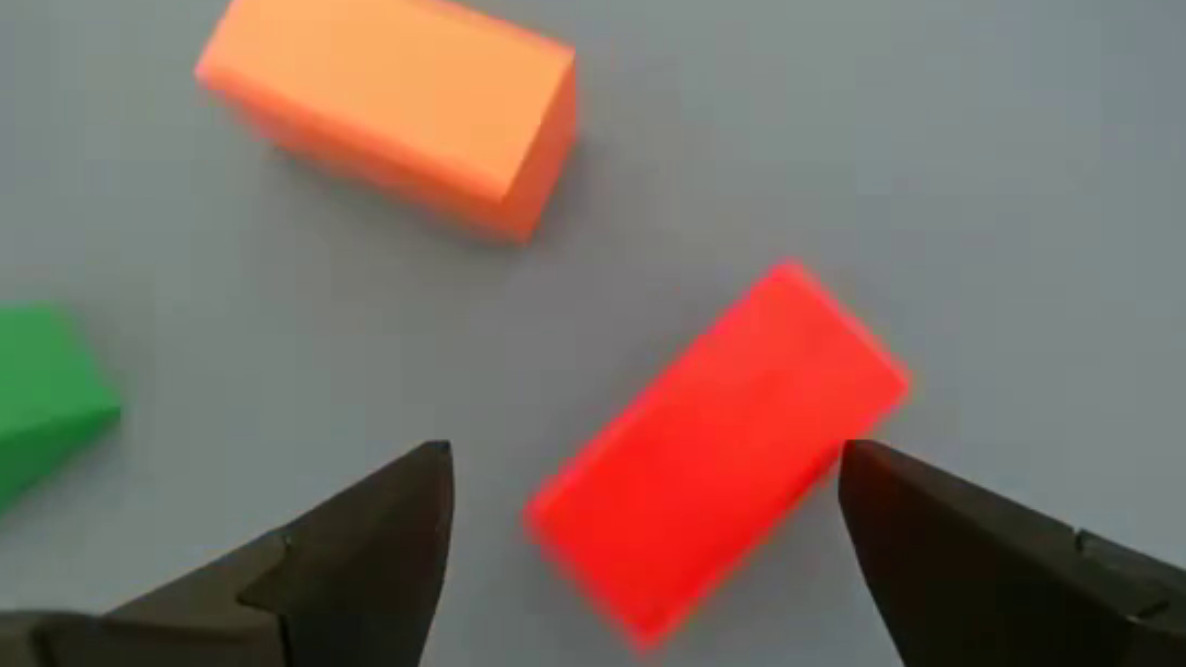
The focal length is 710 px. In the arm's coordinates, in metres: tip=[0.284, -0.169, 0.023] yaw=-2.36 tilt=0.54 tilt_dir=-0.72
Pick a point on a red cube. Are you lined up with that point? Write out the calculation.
Red cube: at (675, 493)
Spot straight below the gripper: (644, 469)
Offset right in the image ≈ 0.005 m
Offset up in the image ≈ -0.004 m
Image right, in the arm's axes = (cos(yaw), sin(yaw)) = (cos(-2.36), sin(-2.36)) = (-0.710, -0.704)
Image up, in the arm's axes = (-sin(yaw), cos(yaw)) = (0.704, -0.710)
Move = offset right × image right + offset up × image up = 0.005 × (-0.710, -0.704) + (-0.004) × (0.704, -0.710) = (-0.006, -0.001) m
Target = tip + move = (0.284, -0.169) + (-0.006, -0.001) = (0.278, -0.170) m
Distance to move = √((-0.006)² + (-0.001)²) = 0.006 m
Lined up (within 0.02 m)? 0.006 < 0.02, so yes
